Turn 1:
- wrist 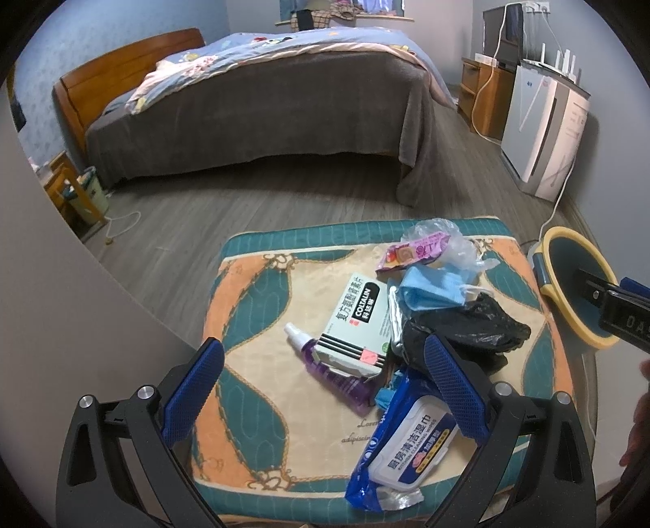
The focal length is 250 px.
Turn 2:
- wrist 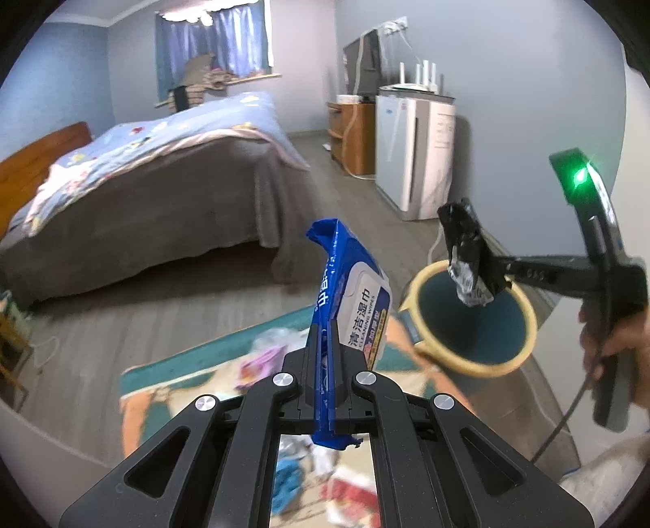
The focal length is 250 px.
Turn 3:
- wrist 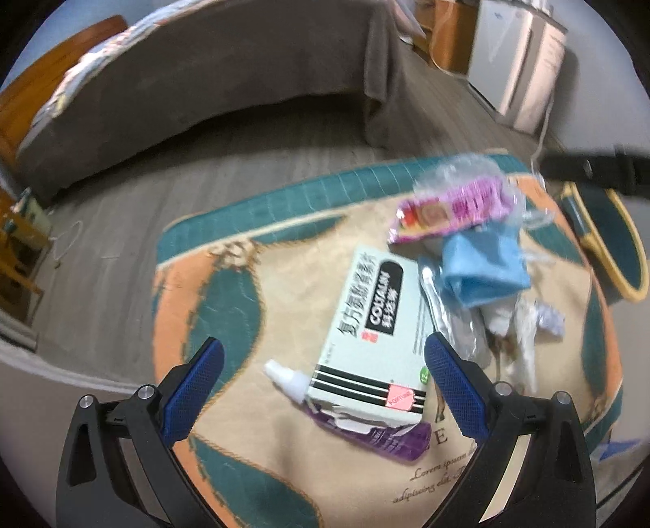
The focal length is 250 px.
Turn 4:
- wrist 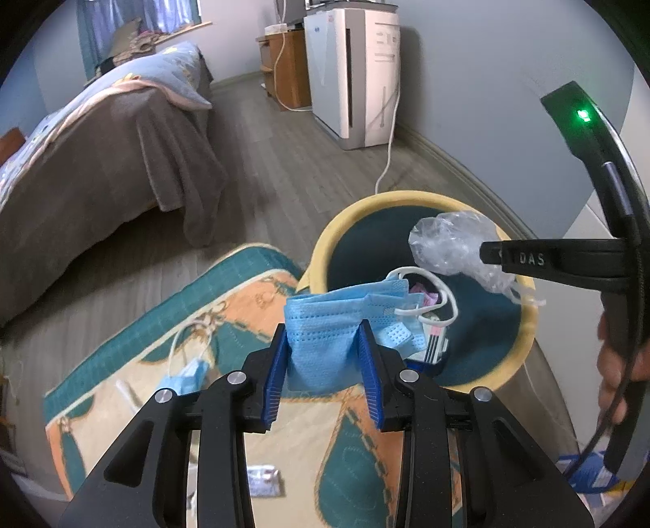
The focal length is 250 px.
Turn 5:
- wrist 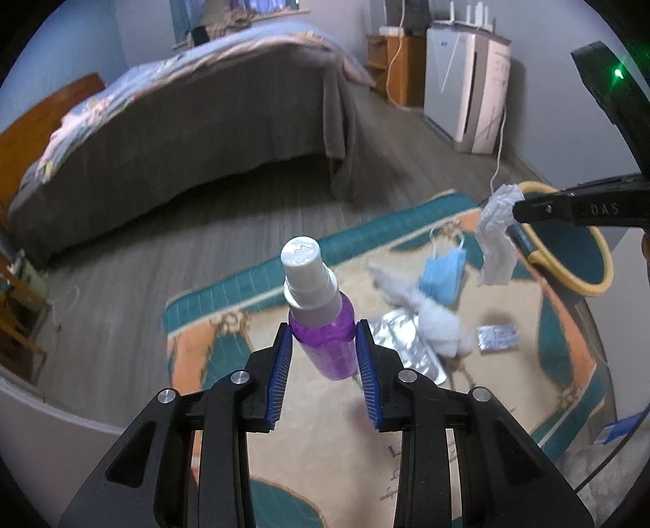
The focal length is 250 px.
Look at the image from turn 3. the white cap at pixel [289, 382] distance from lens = 0.159 m.
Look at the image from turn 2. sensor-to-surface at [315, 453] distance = 0.257 m.
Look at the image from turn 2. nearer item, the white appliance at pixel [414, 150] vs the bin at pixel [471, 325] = The bin.
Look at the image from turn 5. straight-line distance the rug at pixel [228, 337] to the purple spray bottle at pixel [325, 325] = 0.210 m.
